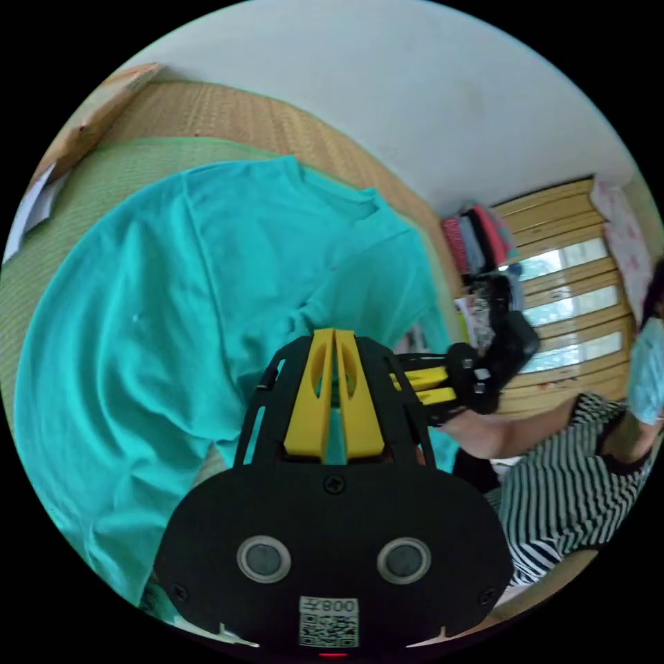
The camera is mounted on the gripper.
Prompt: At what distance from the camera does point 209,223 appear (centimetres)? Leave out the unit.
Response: 15.6

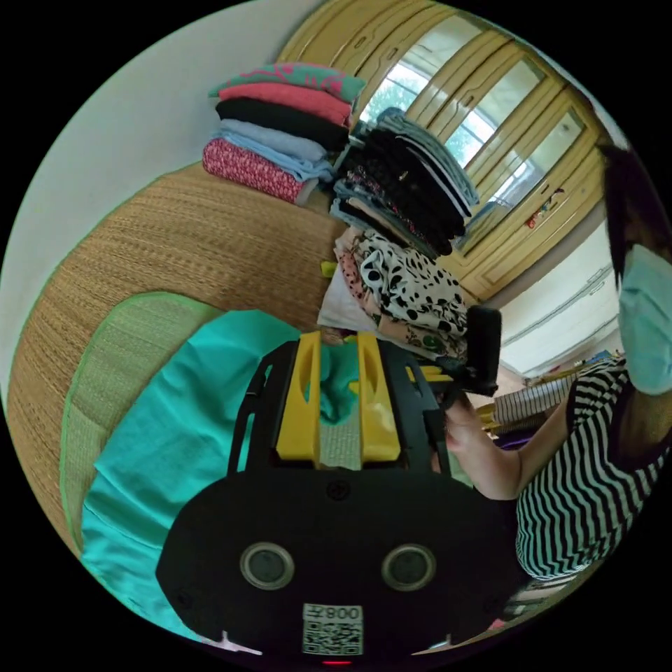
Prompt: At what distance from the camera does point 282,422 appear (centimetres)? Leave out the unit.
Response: 7.1

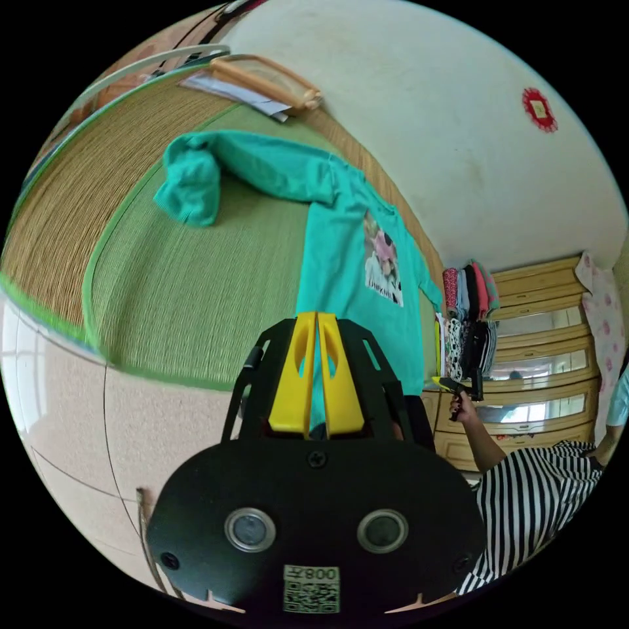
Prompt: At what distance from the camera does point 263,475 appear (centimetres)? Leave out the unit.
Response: 4.1

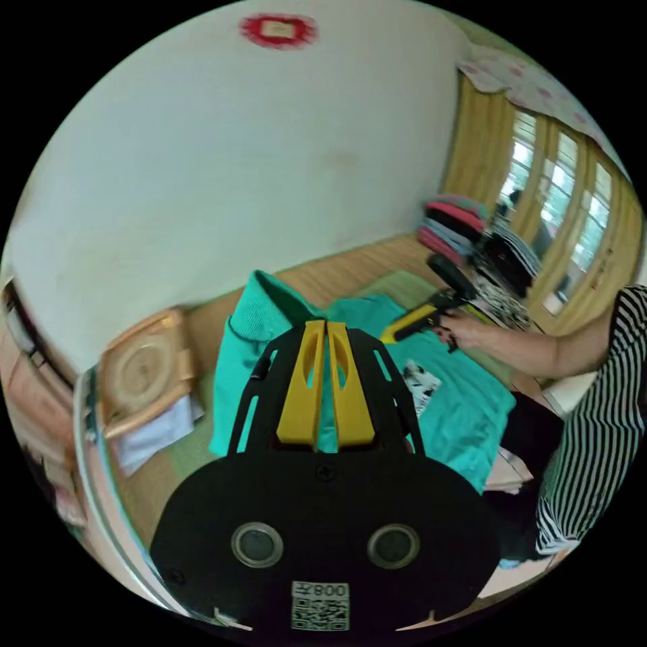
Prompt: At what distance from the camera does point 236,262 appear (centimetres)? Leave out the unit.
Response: 64.9

